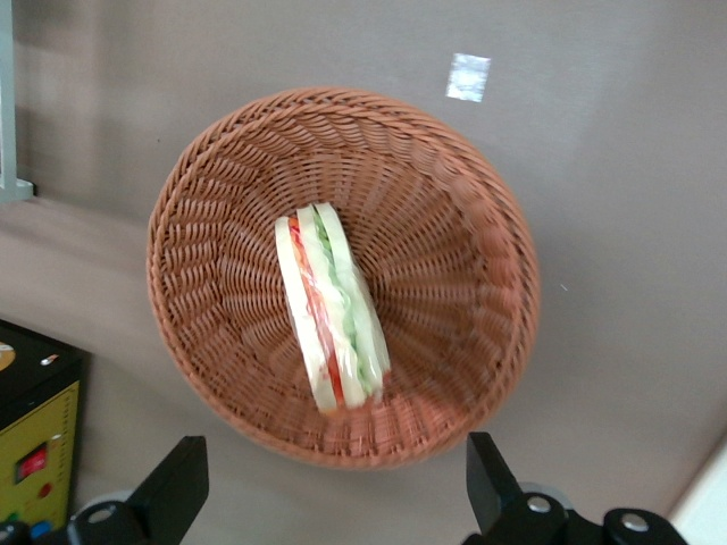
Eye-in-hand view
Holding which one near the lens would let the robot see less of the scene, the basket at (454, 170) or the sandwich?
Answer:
The basket.
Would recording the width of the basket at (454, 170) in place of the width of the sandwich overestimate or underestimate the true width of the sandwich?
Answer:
Overestimate.
